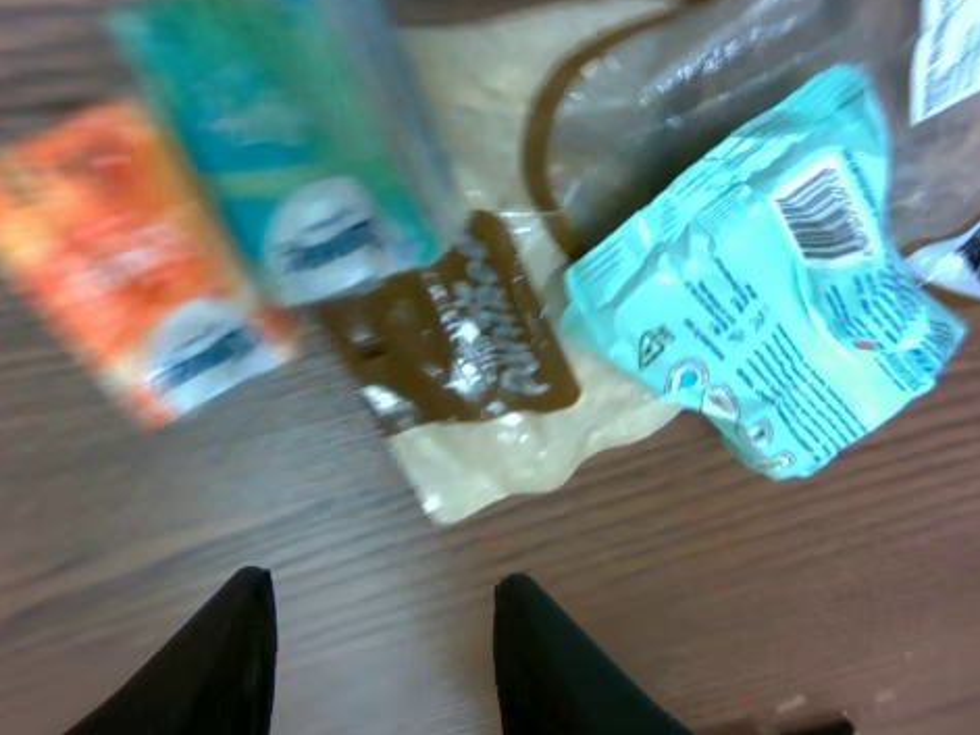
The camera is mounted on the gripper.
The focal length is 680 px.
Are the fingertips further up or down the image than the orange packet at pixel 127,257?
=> down
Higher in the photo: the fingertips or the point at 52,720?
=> the fingertips
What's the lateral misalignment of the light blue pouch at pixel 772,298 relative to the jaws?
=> 0.092 meters right
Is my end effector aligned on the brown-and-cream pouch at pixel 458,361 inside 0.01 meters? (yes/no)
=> no
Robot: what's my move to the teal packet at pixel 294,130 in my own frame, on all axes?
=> 0.020 meters left, 0.056 meters up and 0.072 meters forward
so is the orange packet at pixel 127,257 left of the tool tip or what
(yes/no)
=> yes
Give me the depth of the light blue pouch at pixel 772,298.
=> 0.162 meters
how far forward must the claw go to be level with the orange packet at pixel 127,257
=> 0.078 meters
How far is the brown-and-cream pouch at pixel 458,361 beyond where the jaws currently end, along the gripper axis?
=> 0.101 meters
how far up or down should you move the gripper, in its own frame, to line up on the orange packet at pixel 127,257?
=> 0.028 meters up
